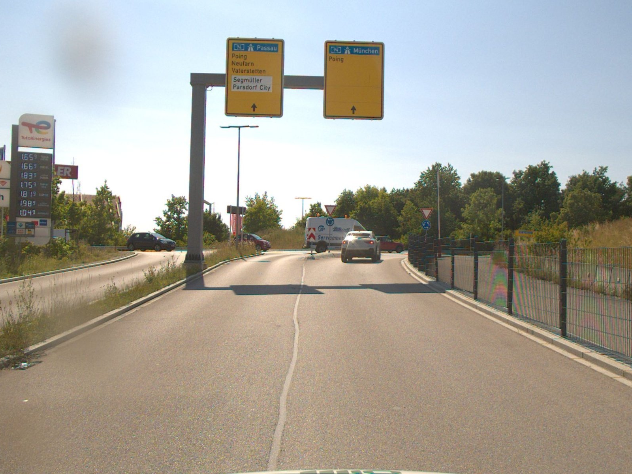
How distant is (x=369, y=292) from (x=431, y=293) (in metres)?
1.57

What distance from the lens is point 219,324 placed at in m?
11.1

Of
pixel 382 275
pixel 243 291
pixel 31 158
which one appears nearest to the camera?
pixel 243 291

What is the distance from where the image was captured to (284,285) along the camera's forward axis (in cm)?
1898

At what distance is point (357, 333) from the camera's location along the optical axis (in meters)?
9.89

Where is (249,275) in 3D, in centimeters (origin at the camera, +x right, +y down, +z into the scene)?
(-237, 132, 2291)

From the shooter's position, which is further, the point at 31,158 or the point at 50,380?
the point at 31,158

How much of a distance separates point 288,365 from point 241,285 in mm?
11540

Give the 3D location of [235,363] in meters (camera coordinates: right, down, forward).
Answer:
(-0.97, 1.46, 7.70)

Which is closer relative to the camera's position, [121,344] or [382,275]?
[121,344]

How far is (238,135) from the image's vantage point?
41.8 meters

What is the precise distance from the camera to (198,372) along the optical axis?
23.5 ft

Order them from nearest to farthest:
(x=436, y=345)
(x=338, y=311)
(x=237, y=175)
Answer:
(x=436, y=345) → (x=338, y=311) → (x=237, y=175)

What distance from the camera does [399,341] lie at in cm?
918

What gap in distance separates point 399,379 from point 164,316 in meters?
6.53

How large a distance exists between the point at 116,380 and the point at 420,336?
15.3ft

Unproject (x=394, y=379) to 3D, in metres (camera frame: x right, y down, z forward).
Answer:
(0.83, 1.45, 6.80)

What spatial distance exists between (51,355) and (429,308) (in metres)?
7.52

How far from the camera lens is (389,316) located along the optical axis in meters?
11.9

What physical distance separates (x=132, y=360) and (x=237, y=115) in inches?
723

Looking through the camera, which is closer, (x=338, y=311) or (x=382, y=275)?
(x=338, y=311)

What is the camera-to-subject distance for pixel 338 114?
2545cm

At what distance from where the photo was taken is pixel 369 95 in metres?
25.4
